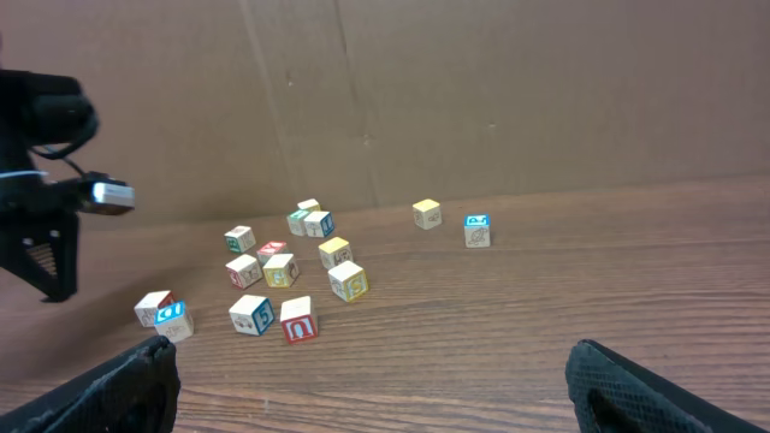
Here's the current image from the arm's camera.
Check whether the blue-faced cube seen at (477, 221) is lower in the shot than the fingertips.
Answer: no
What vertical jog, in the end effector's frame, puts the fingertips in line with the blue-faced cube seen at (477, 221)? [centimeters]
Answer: 14 cm down
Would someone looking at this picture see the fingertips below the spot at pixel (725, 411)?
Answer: no
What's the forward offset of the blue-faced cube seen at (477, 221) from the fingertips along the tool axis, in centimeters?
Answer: 36 cm
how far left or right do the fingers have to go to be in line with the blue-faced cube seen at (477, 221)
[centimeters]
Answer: 11 cm right
